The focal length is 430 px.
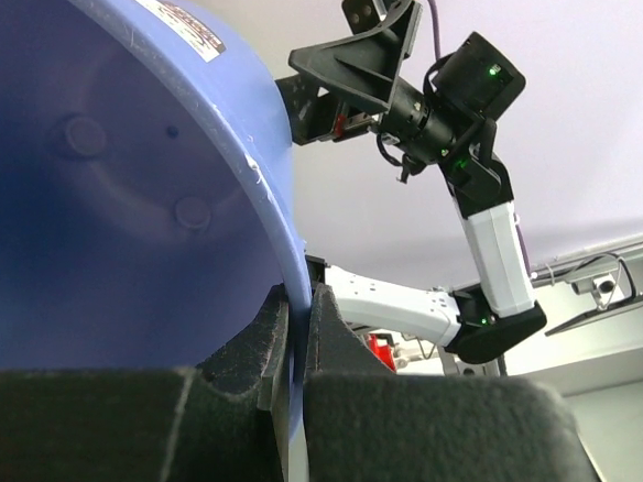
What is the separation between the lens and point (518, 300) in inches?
21.44

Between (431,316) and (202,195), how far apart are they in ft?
1.396

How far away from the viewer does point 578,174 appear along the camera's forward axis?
77.4 cm

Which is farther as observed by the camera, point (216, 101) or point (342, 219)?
point (342, 219)

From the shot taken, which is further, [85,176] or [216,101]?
[85,176]

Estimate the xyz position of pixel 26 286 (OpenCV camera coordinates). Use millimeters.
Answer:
(-139, 22, 202)

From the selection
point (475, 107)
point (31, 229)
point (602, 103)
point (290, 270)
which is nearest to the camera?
point (290, 270)

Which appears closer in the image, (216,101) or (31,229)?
(216,101)

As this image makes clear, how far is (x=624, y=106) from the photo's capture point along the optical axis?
28.17 inches

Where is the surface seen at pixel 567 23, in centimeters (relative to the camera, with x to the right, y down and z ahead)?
(38.2, -33.7, 65.8)

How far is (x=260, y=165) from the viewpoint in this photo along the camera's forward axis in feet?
0.341

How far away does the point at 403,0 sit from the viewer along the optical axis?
13.71 inches

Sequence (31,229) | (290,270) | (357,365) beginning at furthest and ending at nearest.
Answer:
1. (31,229)
2. (290,270)
3. (357,365)

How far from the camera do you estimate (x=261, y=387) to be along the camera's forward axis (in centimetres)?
6.7

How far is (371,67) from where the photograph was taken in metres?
0.335

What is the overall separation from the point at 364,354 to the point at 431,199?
786mm

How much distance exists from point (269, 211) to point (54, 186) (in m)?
0.155

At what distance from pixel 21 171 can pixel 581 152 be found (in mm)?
830

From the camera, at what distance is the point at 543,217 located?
817 mm

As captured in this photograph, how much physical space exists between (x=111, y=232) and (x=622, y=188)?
0.875 m

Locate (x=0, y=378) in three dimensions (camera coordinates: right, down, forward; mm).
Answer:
(-26, 11, 35)

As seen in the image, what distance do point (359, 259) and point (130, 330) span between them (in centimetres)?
71.4

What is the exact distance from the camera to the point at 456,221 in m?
0.859
